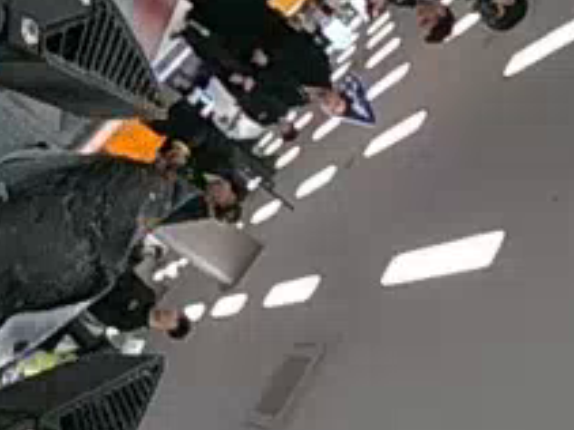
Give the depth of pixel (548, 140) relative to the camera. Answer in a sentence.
Judging by eye, pixel (548, 140) is 3.67 m from the camera.
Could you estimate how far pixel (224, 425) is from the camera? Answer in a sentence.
The depth at pixel (224, 425) is 4.66 m.
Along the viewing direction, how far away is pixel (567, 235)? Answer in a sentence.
The distance between the lens and pixel (567, 235) is 2.83 m.
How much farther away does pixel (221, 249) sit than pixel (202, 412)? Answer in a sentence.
The difference in camera distance, pixel (221, 249) minus pixel (202, 412), is 2.63 m.
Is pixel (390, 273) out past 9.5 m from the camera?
no
